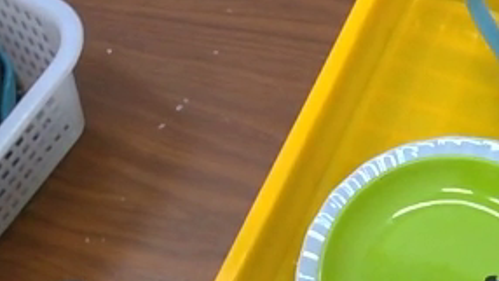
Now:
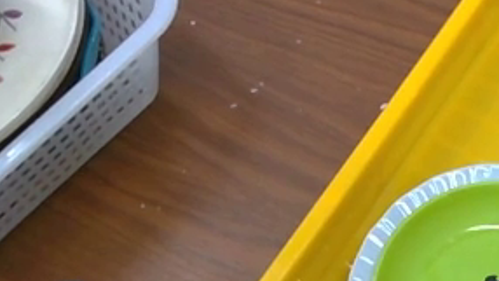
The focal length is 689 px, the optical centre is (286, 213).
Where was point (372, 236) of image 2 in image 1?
[312, 231]
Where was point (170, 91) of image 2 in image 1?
[97, 122]
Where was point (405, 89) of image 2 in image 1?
[321, 83]
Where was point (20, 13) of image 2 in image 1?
out of view
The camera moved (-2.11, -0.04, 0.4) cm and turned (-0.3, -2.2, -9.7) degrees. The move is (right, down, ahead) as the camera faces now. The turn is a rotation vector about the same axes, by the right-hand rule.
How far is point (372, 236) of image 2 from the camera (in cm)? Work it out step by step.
In image 1: (312, 231)
Lens distortion: small
Corrected for the turn = (312, 231) rotated by (0.3, 2.2, 9.7) degrees = (335, 234)
Parallax in x = 335 - 372 = -37 px
Pixels from centre = 335 - 286 = 49 px
Depth = (focal length * move right - pixels from centre * move ahead) / parallax = (689 * (-2.11) - 49 * 0.4) / (-37) = (-1453.79 - 19.6) / (-37) = -1473.39 / (-37) = 39.8 cm
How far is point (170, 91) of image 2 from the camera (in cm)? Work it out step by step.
In image 1: (97, 122)
Lens distortion: small
Corrected for the turn = (97, 122) rotated by (0.3, 2.2, 9.7) degrees = (143, 91)
Parallax in x = 143 - 170 = -27 px
Pixels from centre = 143 - 286 = -143 px
Depth = (focal length * move right - pixels from centre * move ahead) / parallax = (689 * (-2.11) - (-143) * 0.4) / (-27) = (-1453.79 - (-57.2)) / (-27) = -1396.59 / (-27) = 51.7 cm
